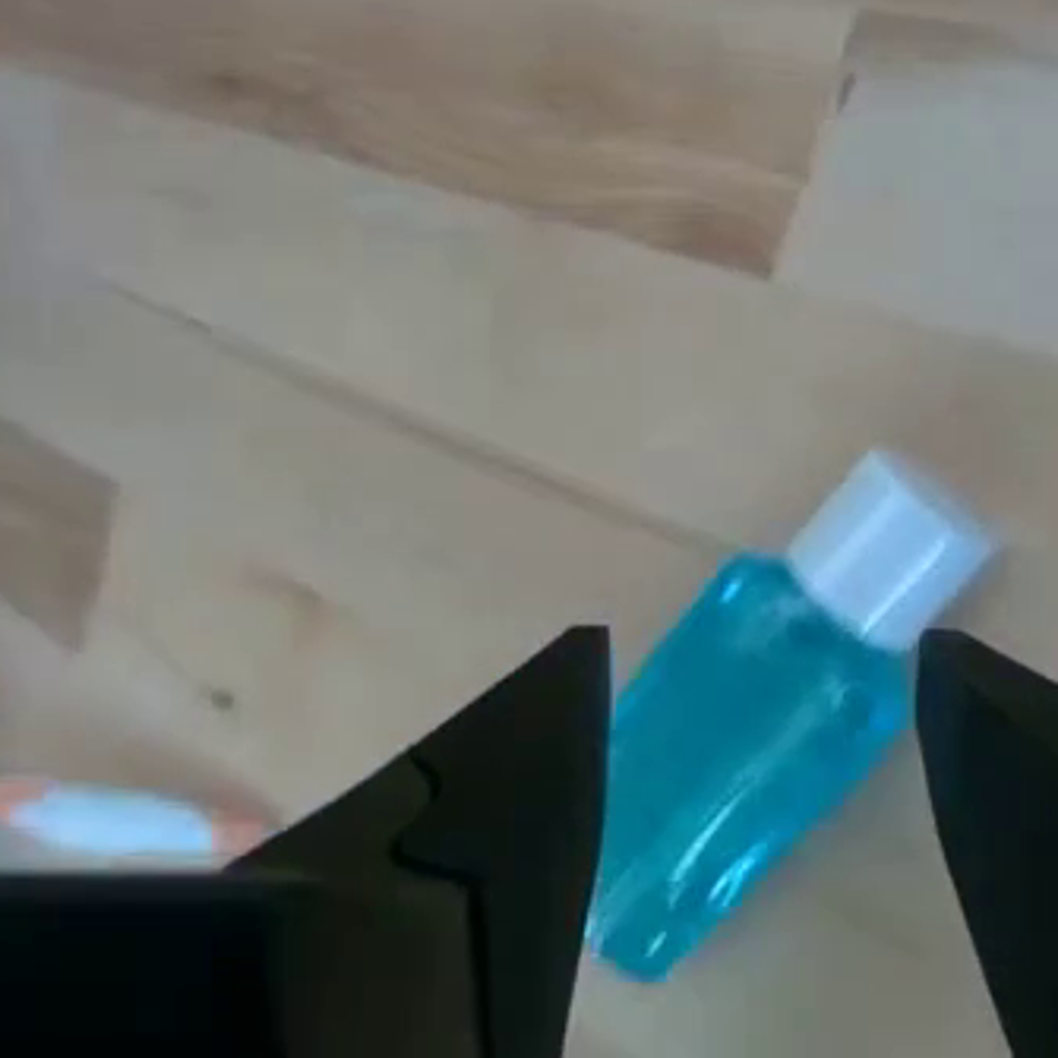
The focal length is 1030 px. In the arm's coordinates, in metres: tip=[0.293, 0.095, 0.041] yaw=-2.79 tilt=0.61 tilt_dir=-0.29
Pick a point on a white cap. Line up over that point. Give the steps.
White cap: pixel (889, 554)
Where the gripper would land: (872, 625)
Offset right in the image ~ 0.003 m
Offset up in the image ~ 0.010 m
Image right, in the arm's axes = (cos(yaw), sin(yaw)) = (cos(-2.79), sin(-2.79)) = (-0.939, -0.344)
Image up, in the arm's axes = (-sin(yaw), cos(yaw)) = (0.344, -0.939)
Move = offset right * image right + offset up * image up = 0.003 * (-0.939, -0.344) + 0.010 * (0.344, -0.939) = (0.001, -0.010) m
Target = tip + move = (0.293, 0.095) + (0.001, -0.010) = (0.294, 0.085) m
Distance to move = sqrt(0.001**2 + (-0.010)**2) = 0.010 m
Lined up before the move (within 0.02 m)? 0.010 < 0.02, so yes
